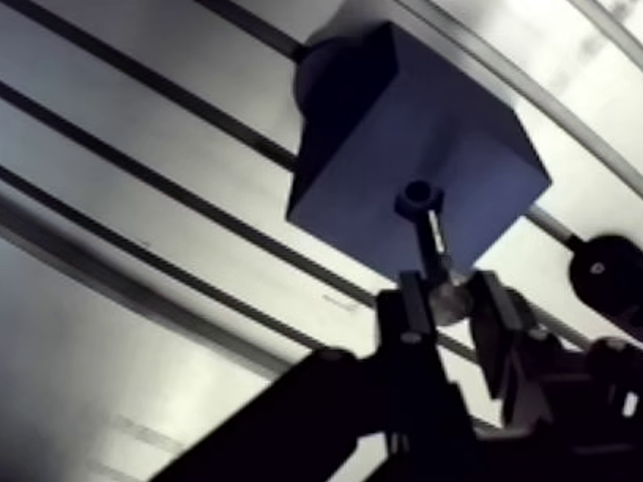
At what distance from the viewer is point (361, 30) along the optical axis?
0.259 m

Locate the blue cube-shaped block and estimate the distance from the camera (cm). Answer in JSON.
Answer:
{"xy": [377, 123], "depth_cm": 21.0}

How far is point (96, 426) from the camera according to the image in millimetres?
425

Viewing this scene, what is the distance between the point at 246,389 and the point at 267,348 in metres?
0.032

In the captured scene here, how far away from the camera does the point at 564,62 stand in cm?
25.8

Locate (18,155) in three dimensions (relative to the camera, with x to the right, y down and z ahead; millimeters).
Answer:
(-169, -47, 305)

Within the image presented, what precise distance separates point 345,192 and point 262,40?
0.091m

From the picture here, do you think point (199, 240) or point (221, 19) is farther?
point (199, 240)

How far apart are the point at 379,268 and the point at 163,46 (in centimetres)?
14.4

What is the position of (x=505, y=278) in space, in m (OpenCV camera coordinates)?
(0.104, 0.021, 0.334)

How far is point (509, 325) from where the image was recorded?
14.2cm

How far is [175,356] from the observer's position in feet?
1.214

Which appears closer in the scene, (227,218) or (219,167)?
(219,167)

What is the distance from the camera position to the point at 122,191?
0.316 meters

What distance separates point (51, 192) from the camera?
0.318 m

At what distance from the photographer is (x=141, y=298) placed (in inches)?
13.87

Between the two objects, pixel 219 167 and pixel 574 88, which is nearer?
pixel 574 88

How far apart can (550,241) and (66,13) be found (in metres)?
0.279
